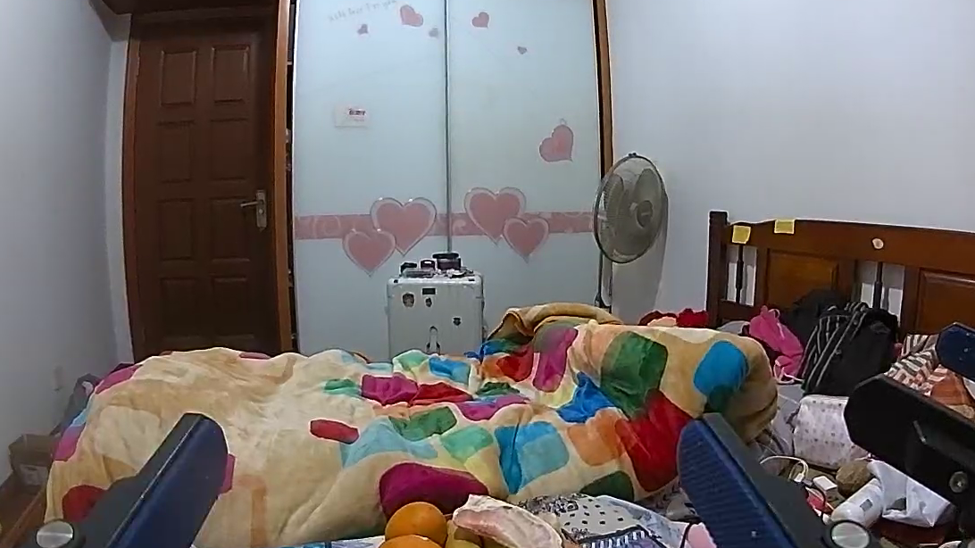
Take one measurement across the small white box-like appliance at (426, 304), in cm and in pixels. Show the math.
Real span ≈ 35.5 cm
Endpoints: (387, 305), (483, 304)
Span in the image = √((483 − 387)² + (305 − 304)²) = 96 px
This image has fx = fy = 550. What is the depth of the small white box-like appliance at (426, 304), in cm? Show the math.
Depth = focal length × real span / span in the image = 550 × 35.5 / 96 = 203.4 cm
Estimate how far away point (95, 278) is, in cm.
234.3
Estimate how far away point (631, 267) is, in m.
2.449
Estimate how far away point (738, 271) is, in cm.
174.2
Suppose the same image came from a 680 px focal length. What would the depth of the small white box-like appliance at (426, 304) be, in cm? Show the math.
Depth = focal length × real span / span in the image = 680 × 35.5 / 96 = 251.5 cm
